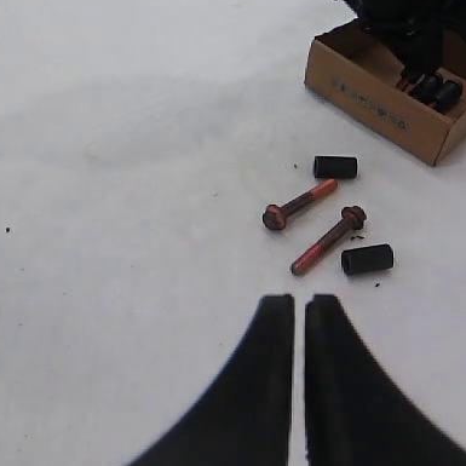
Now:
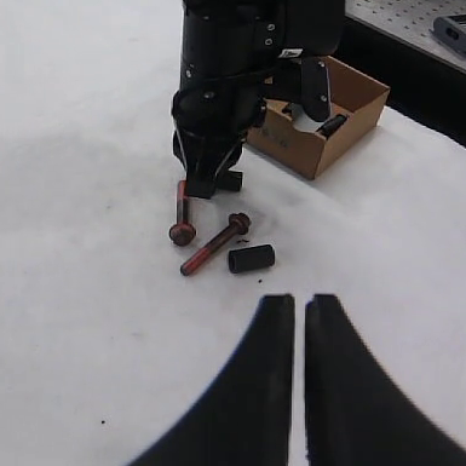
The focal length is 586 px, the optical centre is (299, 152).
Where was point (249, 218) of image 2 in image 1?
[365, 212]
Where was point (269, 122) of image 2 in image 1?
[386, 100]
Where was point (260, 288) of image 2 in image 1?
[377, 294]
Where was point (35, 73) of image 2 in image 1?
[140, 44]
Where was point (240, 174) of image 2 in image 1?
[354, 160]
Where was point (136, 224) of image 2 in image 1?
[243, 214]
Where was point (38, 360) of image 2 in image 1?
[145, 365]
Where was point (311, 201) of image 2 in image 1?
[433, 193]
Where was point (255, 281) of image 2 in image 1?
[372, 285]
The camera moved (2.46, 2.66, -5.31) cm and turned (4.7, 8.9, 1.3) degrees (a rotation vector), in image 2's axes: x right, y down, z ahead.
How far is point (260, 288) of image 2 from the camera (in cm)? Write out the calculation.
Match in image 1: (377, 294)
Lens distortion: small
Without the rotation = (377, 294) rotated by (-4.7, -8.9, -1.3) degrees = (290, 344)
Parallax in y = 344 - 288 = 56 px
Pixels from centre = 344 - 152 = 192 px
Depth = (focal length * move down - pixels from centre * move ahead) / parallax = (586 * 2.66 - 192 * (-5.31)) / 56 = (1558.76 - (-1019.52)) / 56 = 2578.28 / 56 = 46.0 cm
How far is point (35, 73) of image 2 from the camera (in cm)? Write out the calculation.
Match in image 1: (140, 44)
Lens distortion: small
Without the rotation = (140, 44) rotated by (-4.7, -8.9, -1.3) degrees = (38, 93)
Parallax in y = 93 - 73 = 20 px
Pixels from centre = 93 - 152 = -59 px
Depth = (focal length * move down - pixels from centre * move ahead) / parallax = (586 * 2.66 - (-59) * (-5.31)) / 20 = (1558.76 - 313.29) / 20 = 1245.47 / 20 = 62.3 cm
